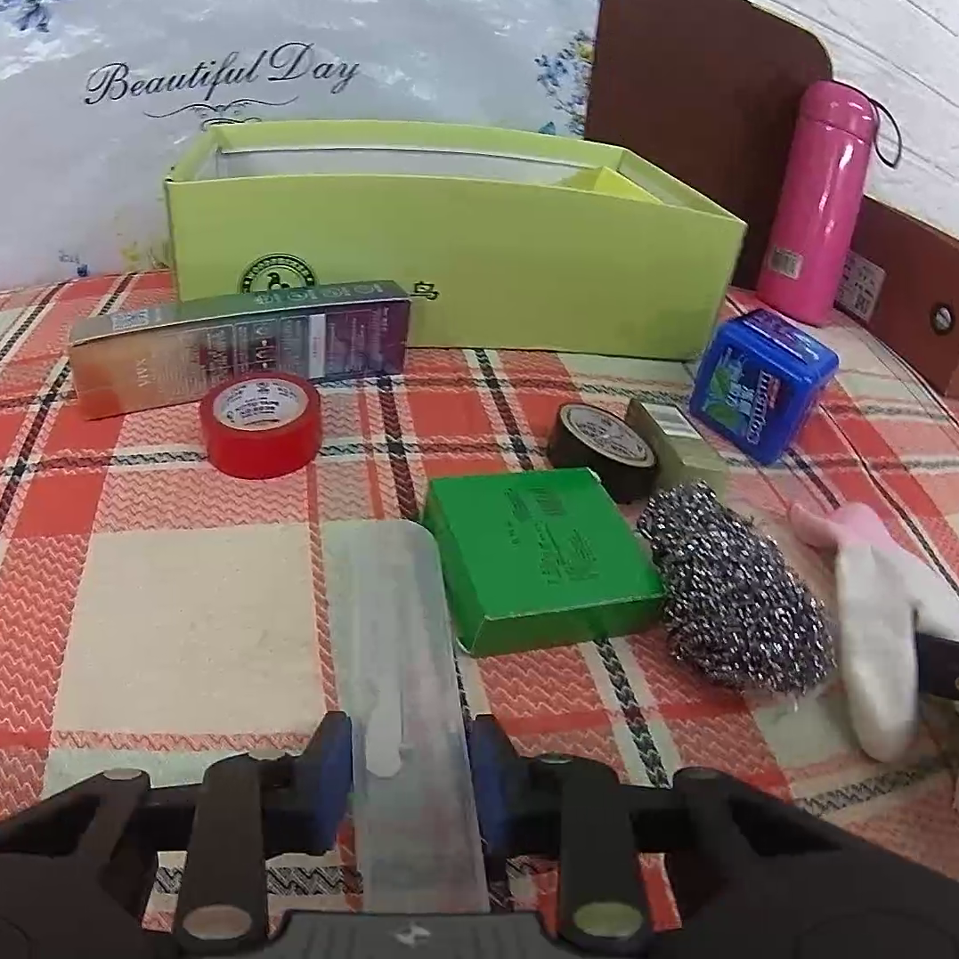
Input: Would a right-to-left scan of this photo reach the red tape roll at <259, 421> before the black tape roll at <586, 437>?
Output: no
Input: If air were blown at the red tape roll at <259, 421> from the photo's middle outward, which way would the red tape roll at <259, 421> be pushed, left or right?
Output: left
